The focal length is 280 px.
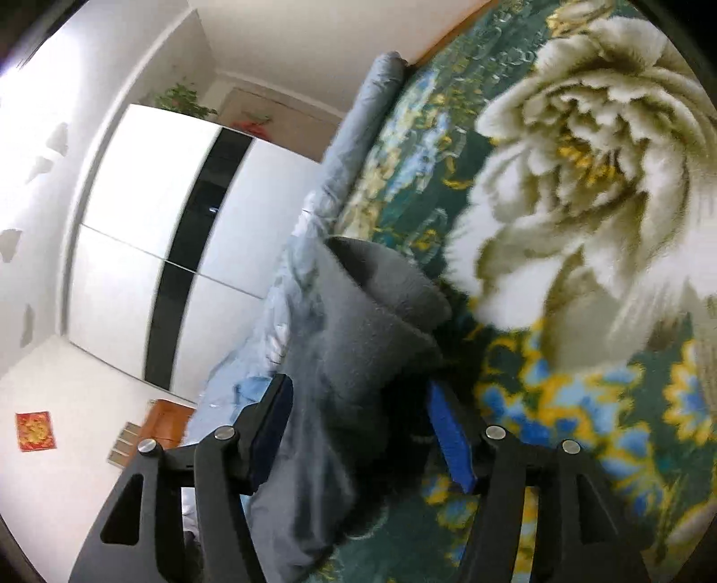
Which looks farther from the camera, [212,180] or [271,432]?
[212,180]

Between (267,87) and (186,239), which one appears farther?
(267,87)

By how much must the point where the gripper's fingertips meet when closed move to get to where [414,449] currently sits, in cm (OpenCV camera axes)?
(3.1, 4.2, 0.9)

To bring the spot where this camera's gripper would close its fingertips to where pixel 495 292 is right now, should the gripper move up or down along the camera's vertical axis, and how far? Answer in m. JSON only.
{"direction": "up", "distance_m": 0.044}

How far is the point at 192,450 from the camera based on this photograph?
68mm

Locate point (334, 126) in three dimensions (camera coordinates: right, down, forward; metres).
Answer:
(-0.285, -2.247, 2.860)

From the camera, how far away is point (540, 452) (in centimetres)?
6.5

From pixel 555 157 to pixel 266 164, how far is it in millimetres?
1922

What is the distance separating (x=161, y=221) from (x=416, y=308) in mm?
2083

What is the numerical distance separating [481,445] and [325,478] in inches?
4.16

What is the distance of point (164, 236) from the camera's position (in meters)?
1.55

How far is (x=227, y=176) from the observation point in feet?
5.17

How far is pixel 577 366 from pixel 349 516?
178mm

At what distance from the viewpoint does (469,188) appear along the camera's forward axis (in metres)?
0.16

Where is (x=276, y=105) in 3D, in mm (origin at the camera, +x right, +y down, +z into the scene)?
(-1002, -2485, 2587)

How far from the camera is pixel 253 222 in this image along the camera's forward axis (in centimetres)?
172.5

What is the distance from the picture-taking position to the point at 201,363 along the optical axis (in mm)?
1873

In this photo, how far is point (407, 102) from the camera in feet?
1.31

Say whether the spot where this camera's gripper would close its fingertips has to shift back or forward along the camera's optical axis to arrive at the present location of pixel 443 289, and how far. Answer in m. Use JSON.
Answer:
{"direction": "forward", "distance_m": 0.033}

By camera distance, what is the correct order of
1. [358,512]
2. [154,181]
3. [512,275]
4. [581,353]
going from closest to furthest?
[581,353] < [512,275] < [358,512] < [154,181]

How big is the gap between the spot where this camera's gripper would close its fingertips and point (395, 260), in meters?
0.06

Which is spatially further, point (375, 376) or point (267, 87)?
point (267, 87)

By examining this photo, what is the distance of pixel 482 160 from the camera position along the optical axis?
157 mm

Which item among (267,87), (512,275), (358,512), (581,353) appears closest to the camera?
(581,353)

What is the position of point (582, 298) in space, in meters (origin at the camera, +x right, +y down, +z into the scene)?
(0.087, -0.004, 0.080)

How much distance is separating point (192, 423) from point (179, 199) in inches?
57.64

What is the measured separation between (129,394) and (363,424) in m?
2.43
